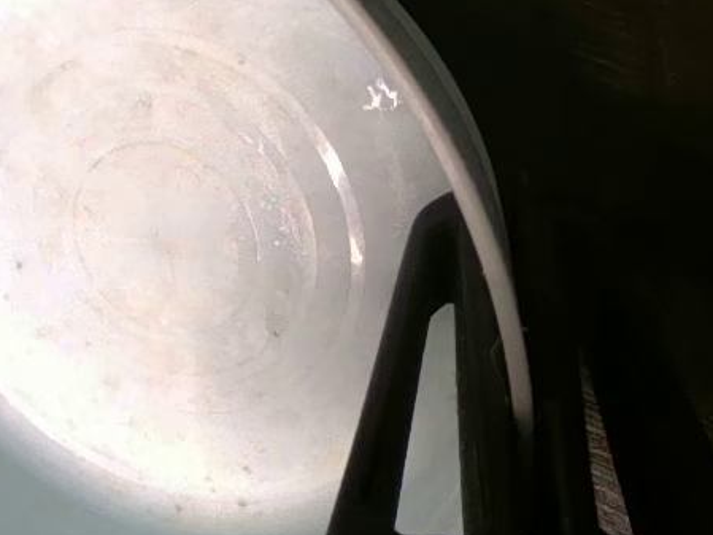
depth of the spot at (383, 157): 15 centimeters
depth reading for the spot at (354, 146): 16 centimeters
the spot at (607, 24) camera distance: 15 centimeters
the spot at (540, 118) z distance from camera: 15 centimeters
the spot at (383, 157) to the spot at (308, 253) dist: 2 centimeters
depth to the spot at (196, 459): 18 centimeters
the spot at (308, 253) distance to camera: 16 centimeters
